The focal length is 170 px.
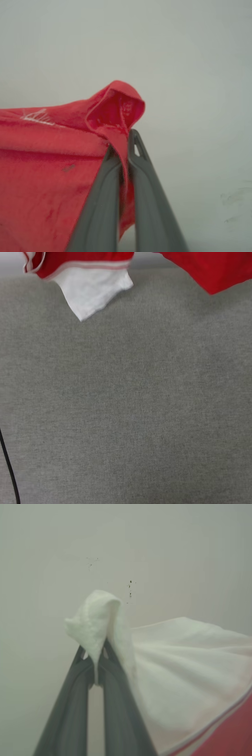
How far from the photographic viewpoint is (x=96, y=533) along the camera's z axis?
15.02 inches

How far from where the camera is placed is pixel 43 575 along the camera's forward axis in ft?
1.134

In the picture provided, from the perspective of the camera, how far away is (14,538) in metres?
0.320

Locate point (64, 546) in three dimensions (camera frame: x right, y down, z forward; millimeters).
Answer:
(-135, -185, 358)

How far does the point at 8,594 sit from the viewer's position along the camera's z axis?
322 millimetres

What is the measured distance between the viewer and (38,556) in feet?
1.108

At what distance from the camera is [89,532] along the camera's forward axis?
0.376 m

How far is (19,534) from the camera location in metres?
0.322

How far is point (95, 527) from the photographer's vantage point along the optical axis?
1.243ft

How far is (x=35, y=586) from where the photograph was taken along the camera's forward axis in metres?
0.342

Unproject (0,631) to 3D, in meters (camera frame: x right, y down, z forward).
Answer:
(-0.261, 0.005, 0.324)

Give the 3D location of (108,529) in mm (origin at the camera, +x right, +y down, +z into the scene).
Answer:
(-41, -233, 388)
